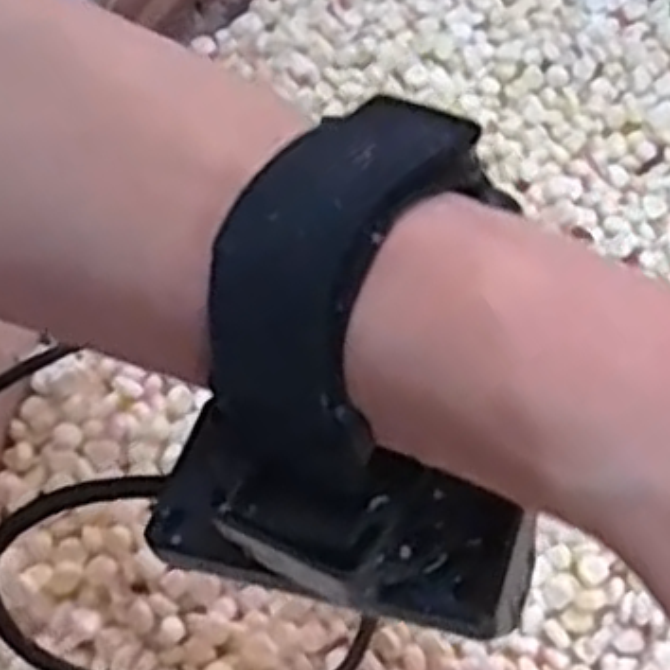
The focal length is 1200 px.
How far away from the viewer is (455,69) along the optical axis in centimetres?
49.7

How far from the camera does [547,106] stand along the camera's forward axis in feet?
1.609

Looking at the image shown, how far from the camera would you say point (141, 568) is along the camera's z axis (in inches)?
15.50

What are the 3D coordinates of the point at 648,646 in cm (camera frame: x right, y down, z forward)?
(9.8, 9.8, 37.6)

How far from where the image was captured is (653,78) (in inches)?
19.49

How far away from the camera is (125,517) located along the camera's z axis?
0.400 metres

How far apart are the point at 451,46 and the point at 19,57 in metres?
0.331

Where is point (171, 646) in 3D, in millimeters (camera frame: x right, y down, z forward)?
(-50, 97, 386)

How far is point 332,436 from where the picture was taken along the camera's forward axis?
0.604 feet

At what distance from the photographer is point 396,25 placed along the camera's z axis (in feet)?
1.660

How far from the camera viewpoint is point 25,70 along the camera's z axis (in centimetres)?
19.6

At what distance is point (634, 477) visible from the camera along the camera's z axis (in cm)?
15.5

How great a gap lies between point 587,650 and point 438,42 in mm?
259

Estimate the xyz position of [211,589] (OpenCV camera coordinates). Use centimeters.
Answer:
(-3.9, 8.1, 39.3)
